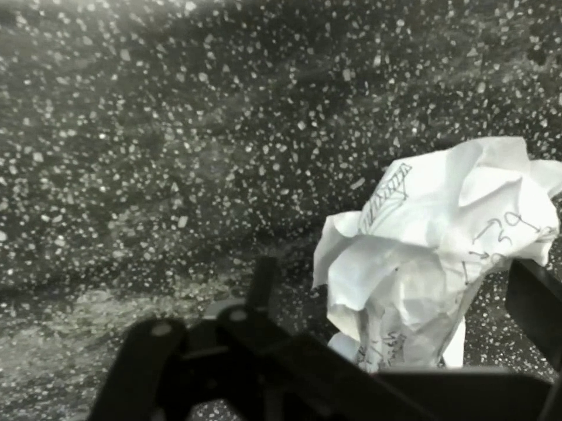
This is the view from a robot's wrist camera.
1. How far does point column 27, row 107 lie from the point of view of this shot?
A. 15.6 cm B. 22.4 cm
A
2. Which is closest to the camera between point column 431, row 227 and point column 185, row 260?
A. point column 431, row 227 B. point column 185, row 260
A
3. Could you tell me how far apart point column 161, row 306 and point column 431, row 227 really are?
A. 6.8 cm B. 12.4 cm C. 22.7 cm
B
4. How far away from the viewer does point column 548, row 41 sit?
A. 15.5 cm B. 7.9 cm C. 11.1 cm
A
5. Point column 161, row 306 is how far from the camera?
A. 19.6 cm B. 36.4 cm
A
